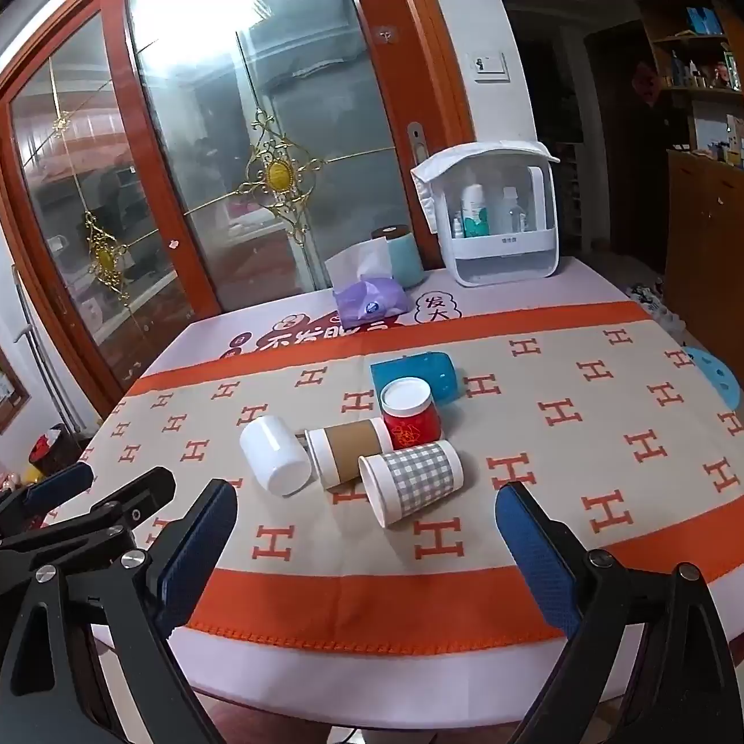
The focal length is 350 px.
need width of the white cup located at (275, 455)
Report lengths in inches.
2.5 inches

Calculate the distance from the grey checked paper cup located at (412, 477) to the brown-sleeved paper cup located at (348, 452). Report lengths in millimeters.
78 millimeters

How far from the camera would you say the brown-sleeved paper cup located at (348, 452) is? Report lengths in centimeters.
35.5 centimeters

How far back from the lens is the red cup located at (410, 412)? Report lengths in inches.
13.8 inches

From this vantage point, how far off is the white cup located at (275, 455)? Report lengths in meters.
0.376 meters

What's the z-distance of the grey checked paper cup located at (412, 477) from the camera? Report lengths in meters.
0.306 meters

